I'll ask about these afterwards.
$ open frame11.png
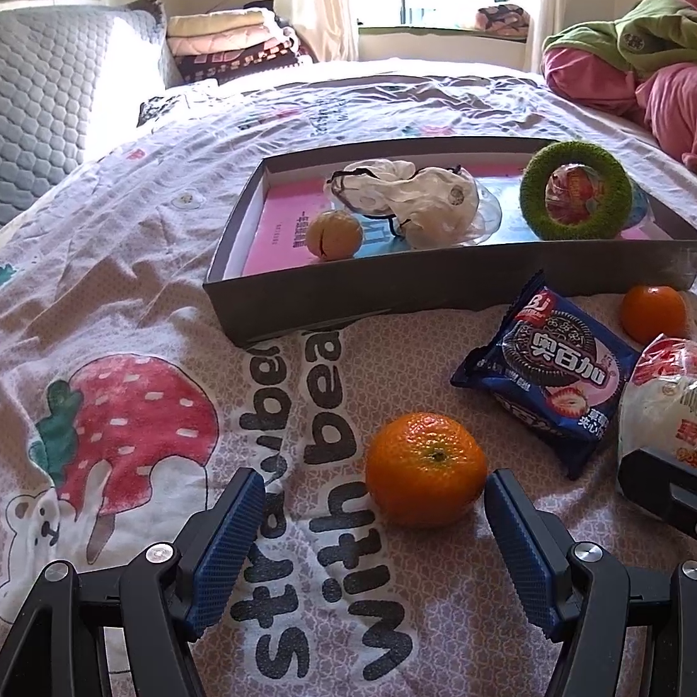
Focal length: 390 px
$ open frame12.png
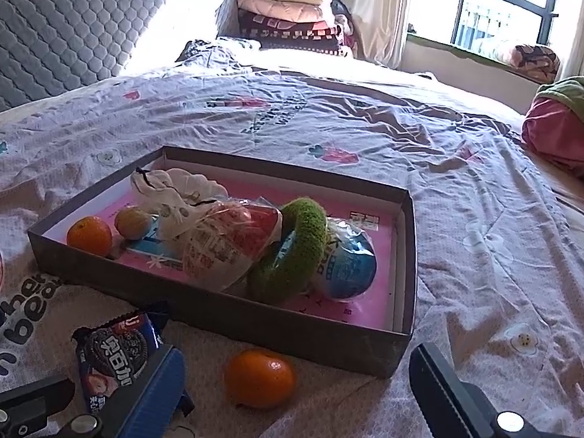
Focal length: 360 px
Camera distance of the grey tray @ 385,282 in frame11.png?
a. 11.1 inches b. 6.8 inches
b.
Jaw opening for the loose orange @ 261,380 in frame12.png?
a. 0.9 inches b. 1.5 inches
b.
